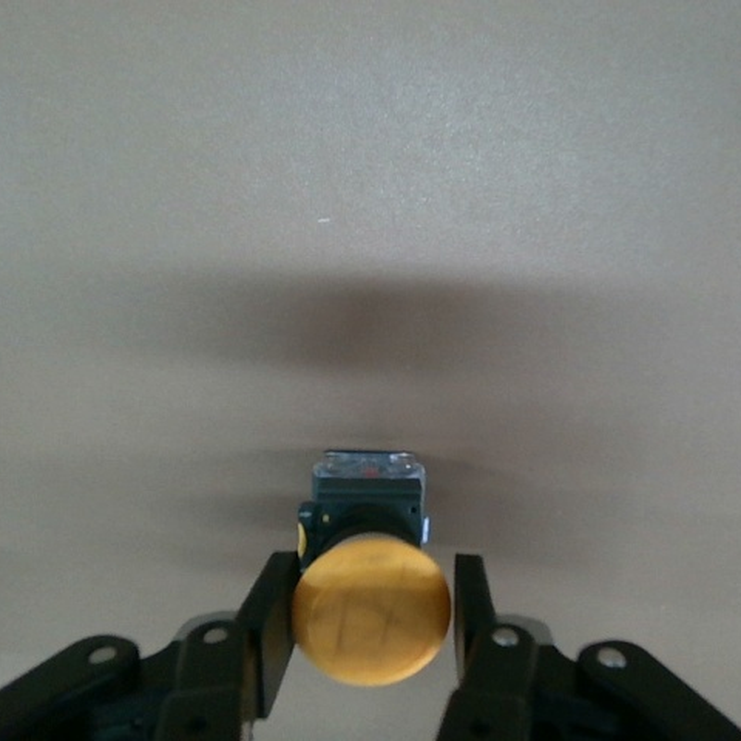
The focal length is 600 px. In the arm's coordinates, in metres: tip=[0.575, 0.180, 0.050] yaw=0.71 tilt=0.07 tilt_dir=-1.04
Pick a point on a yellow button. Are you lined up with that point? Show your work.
Yellow button: pixel (371, 609)
Going straight down, the gripper lands at: (379, 590)
Error right in the picture ≈ 0.000 m
Error up in the picture ≈ 0.013 m (as if seen from straight overhead; perspective puts the point's pixel below the landing spot)
Picture right, in the arm's axes = (cos(yaw), sin(yaw)) = (cos(0.71), sin(0.71)) = (0.758, 0.652)
Picture up, in the arm's axes = (-sin(yaw), cos(yaw)) = (-0.652, 0.758)
Move = error right × picture right + error up × picture up = 0.000 × (0.758, 0.652) + 0.013 × (-0.652, 0.758) = (-0.008, 0.010) m
Target = tip + move = (0.575, 0.180) + (-0.008, 0.010) = (0.567, 0.190) m
Distance to move = √((-0.008)² + 0.010²) = 0.013 m
Lined up (within 0.02 m)? 0.013 < 0.02, so yes
